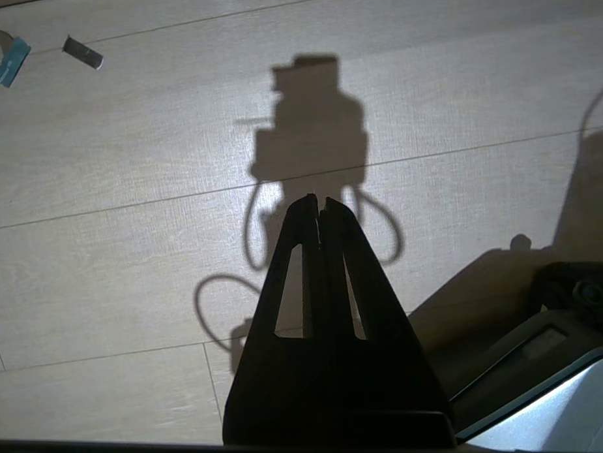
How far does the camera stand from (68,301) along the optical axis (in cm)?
54.9

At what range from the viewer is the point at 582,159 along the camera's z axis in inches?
20.70

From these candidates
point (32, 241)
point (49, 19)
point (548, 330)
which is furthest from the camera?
point (32, 241)

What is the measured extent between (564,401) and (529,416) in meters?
0.03

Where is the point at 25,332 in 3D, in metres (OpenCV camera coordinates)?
(-0.377, 0.145, 0.557)

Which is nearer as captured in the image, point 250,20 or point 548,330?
point 548,330

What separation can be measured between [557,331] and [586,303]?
0.191 feet

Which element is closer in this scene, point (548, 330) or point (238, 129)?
point (548, 330)

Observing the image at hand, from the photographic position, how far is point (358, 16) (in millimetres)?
488

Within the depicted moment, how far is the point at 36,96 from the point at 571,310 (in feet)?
2.01

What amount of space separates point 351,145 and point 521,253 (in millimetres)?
256

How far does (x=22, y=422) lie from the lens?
23.03 inches

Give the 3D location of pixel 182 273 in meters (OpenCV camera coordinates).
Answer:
(-0.155, 0.060, 0.544)

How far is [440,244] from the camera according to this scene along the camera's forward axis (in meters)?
0.54

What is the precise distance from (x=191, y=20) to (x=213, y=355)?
1.375 ft

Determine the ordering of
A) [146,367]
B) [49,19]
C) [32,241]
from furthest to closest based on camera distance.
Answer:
[146,367] → [32,241] → [49,19]

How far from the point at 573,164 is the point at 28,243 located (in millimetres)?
689

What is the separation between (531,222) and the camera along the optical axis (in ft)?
1.77

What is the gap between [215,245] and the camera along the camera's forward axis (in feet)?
1.76

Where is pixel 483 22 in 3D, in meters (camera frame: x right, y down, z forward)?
(0.206, -0.231, 0.492)

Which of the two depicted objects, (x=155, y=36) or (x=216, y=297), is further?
(x=216, y=297)

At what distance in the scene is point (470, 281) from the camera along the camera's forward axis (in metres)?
0.55

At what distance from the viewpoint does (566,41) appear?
49.9 centimetres
